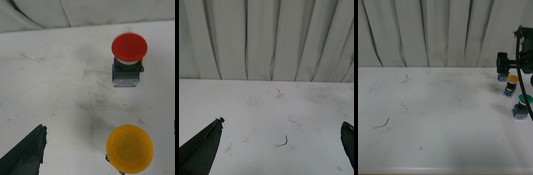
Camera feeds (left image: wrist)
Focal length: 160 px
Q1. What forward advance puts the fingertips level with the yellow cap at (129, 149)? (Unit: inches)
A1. 0.4 in.

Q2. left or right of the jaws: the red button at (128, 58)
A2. From what I can see, right.

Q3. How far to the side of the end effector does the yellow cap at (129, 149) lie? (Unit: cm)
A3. For the yellow cap at (129, 149): 2.4 cm to the right.

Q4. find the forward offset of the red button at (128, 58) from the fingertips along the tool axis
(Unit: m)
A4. Approximately 0.083 m.

